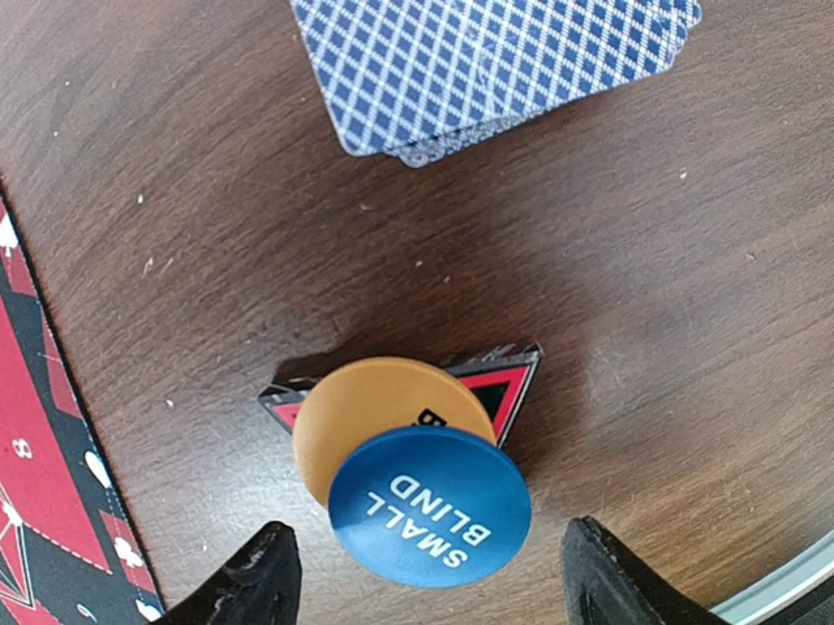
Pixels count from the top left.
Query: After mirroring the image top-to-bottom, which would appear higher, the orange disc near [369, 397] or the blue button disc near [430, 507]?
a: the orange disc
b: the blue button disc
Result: b
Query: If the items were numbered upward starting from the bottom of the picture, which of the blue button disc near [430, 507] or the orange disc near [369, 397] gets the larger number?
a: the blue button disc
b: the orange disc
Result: b
